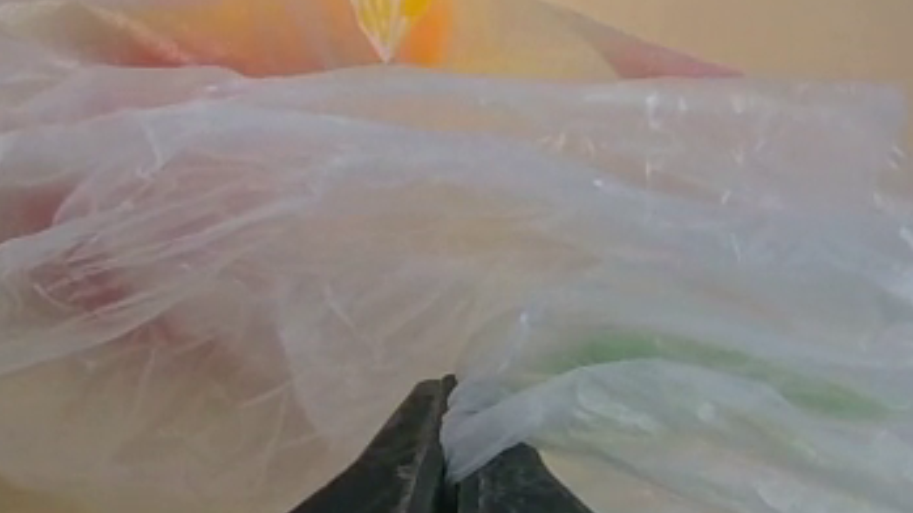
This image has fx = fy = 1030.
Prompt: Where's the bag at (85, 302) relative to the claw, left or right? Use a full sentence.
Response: Aligning the TCP with the bag at (85, 302) requires a shift to the left.

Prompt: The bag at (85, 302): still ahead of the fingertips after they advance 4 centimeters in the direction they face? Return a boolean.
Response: True

